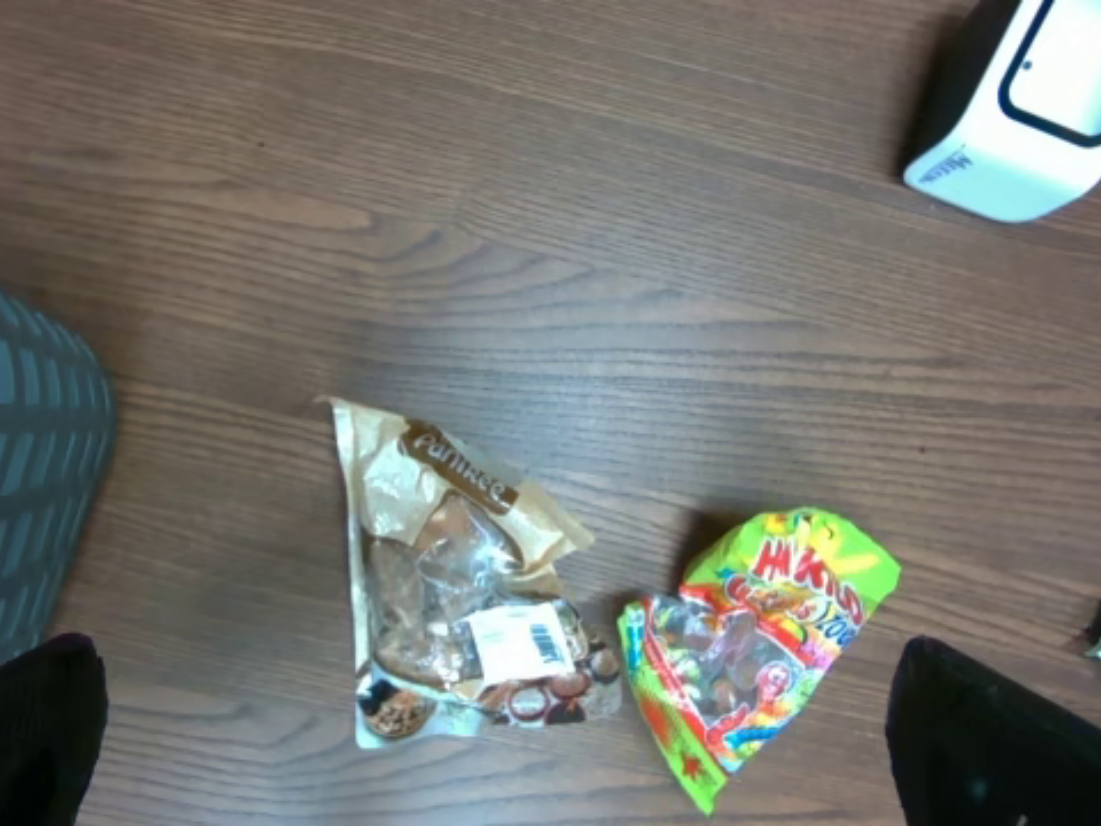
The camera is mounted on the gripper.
What's the minimum gripper opening that fits around the packet at (730, 645)?
92 millimeters.
Give the true size of the packet at (730, 645) along its longest axis.
154 millimeters.
